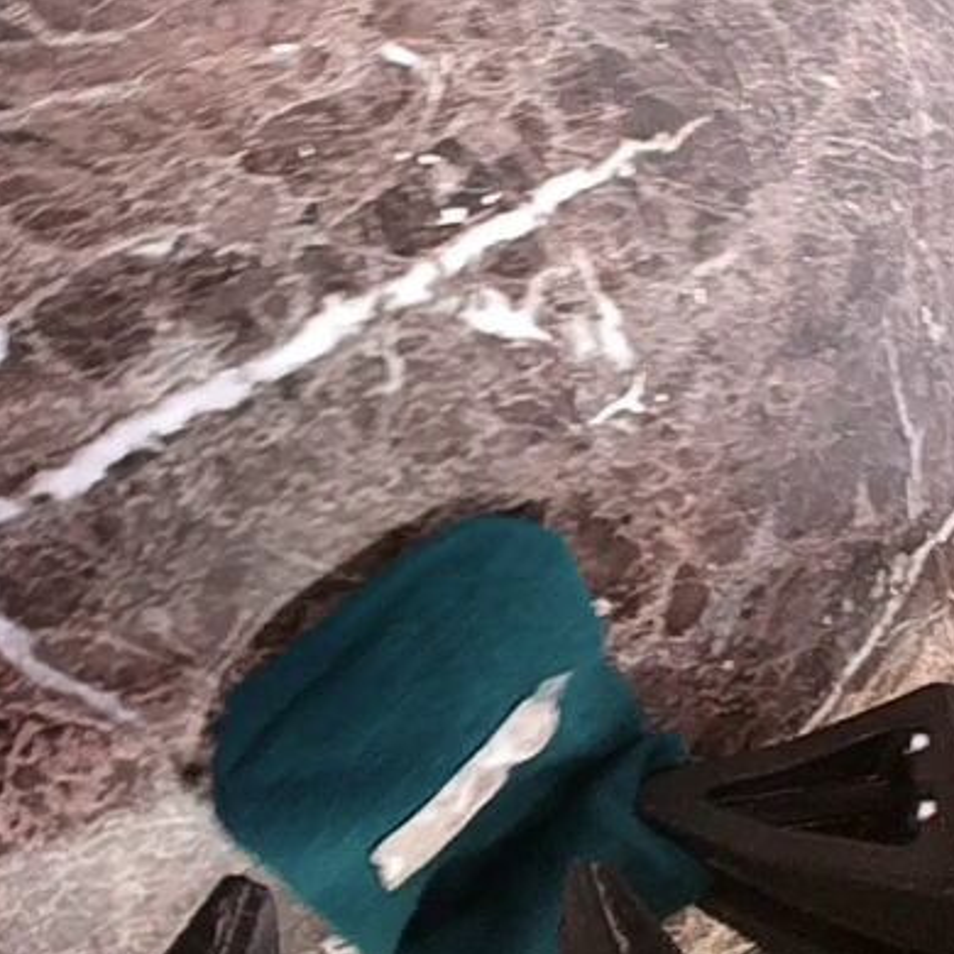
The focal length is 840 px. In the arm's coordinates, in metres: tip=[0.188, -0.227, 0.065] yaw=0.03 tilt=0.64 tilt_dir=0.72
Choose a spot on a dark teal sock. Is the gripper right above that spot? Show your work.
Dark teal sock: pixel (368, 715)
Where the gripper would land: (266, 765)
Error right in the picture: about 0.018 m
Error up in the picture: about 0.007 m
Picture right, in the arm's axes = (cos(yaw), sin(yaw)) = (cos(0.03), sin(0.03)) = (1.000, 0.030)
Picture up, in the arm's axes = (-sin(yaw), cos(yaw)) = (-0.030, 1.000)
Move = error right * picture right + error up * picture up = 0.018 * (1.000, 0.030) + 0.007 * (-0.030, 1.000) = (0.018, 0.008) m
Target = tip + move = (0.188, -0.227) + (0.018, 0.008) = (0.206, -0.219) m
Distance to move = sqrt(0.018^2 + 0.008^2) = 0.01970 m
Lined up (within 0.02 m)? 0.01970 < 0.02, so yes
